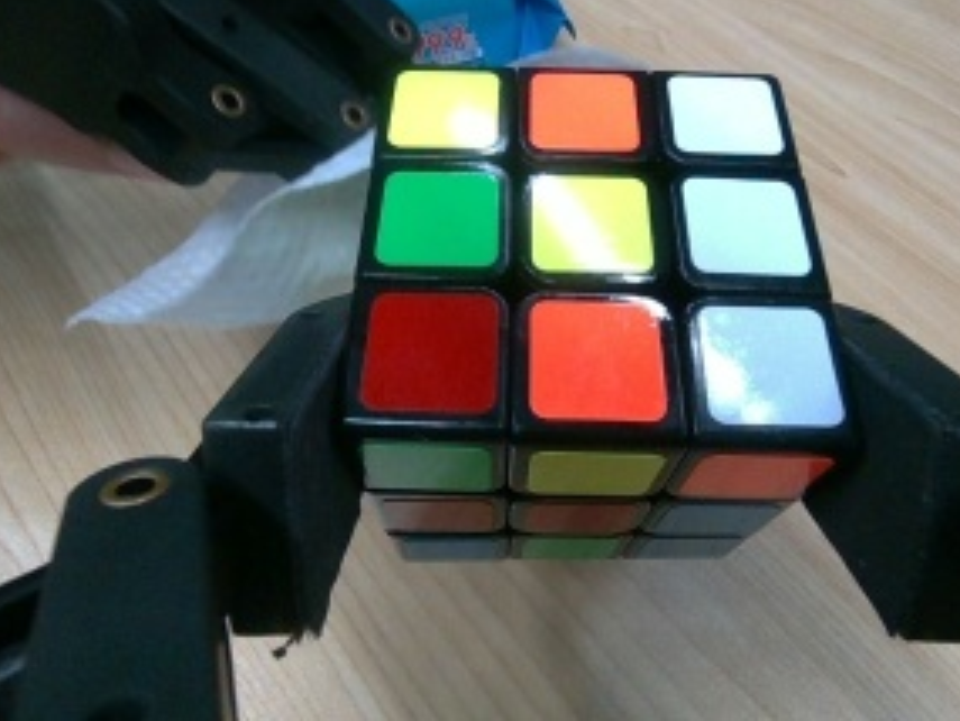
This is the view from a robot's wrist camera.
width of the scrambled puzzle cube @ [584, 267]?
Options: 5 mm | 23 mm | 49 mm | 11 mm
Answer: 49 mm
how far is it the scrambled puzzle cube @ [584, 267] to the tissue @ [247, 257]
Options: 256 mm | 71 mm | 135 mm | 486 mm
Answer: 71 mm
